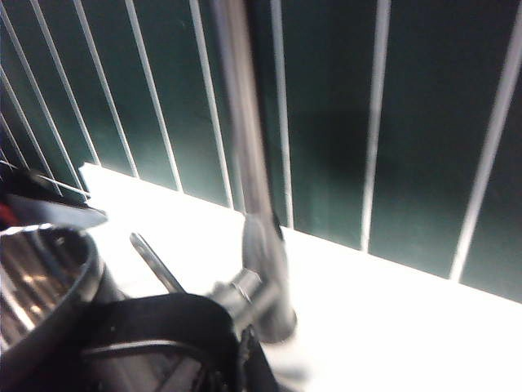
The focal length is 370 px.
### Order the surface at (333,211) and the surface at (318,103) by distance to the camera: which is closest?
The surface at (318,103)

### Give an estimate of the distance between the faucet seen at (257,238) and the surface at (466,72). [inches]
About 6.9 in

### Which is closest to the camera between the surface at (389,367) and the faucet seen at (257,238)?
The faucet seen at (257,238)

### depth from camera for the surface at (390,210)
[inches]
About 12.1 in

